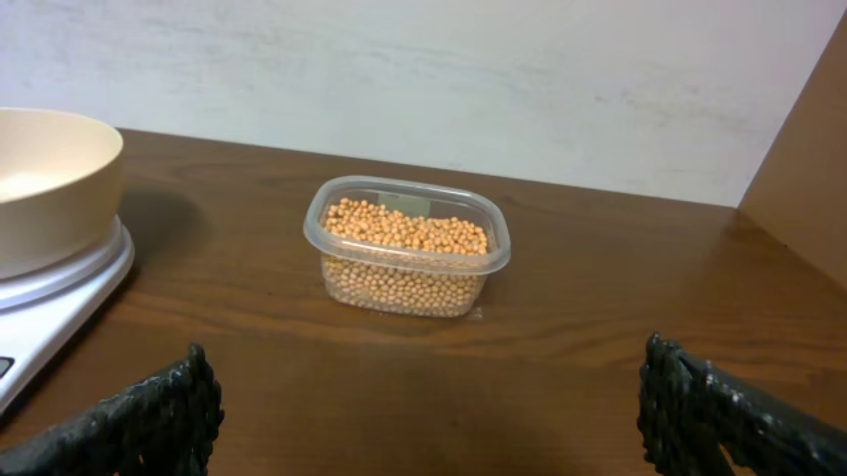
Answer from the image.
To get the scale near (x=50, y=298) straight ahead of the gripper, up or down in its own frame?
Go down.
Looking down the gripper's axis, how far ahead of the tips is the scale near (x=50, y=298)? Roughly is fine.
Approx. 16 cm.
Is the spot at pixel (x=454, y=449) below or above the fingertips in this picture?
The spot at pixel (x=454, y=449) appears below the fingertips in the picture.
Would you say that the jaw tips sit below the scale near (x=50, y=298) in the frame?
Yes.
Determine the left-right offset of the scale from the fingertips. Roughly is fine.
24 cm to the left, roughly.
